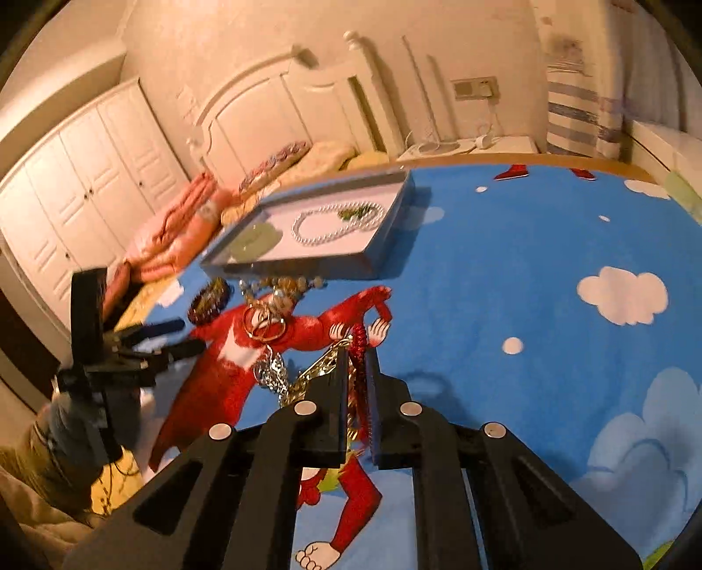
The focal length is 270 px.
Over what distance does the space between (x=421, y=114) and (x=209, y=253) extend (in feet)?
3.184

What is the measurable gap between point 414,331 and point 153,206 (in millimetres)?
2488

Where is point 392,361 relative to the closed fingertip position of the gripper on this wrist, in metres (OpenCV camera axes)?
(0.025, 0.012, 0.047)

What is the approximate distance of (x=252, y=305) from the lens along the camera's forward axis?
0.286 meters

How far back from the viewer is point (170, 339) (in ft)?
0.984

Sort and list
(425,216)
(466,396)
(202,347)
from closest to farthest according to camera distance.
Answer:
1. (466,396)
2. (202,347)
3. (425,216)

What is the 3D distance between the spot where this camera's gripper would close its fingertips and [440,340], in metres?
0.072

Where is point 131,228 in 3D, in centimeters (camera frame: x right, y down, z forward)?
(-184.1, -51.3, 165.2)

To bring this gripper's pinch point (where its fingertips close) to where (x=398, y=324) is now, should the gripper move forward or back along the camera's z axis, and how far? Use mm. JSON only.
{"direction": "forward", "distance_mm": 67}

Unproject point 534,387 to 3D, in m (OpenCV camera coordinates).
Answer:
(0.104, 0.056, 0.122)

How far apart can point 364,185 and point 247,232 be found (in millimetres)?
202

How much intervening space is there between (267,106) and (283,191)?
3.164 feet

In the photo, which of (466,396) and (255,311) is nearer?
(466,396)

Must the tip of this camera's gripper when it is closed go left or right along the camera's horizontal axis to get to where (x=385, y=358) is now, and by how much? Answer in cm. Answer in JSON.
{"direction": "right", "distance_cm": 2.1}

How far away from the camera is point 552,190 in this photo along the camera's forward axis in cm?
23.4

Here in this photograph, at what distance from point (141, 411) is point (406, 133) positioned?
1.219m

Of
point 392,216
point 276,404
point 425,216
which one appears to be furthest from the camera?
point 425,216

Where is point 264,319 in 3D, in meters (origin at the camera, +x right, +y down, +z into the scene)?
(-0.087, 0.030, 0.257)

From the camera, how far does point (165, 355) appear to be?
18.8cm

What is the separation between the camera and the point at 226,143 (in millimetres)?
1433

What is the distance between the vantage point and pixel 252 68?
93.3 centimetres

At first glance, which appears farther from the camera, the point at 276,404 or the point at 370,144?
the point at 370,144

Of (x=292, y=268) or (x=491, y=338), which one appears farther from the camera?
(x=292, y=268)

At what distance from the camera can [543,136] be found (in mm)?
700

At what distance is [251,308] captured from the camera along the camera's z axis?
0.284 metres

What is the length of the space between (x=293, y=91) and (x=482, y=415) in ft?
4.500

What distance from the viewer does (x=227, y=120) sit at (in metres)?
1.277
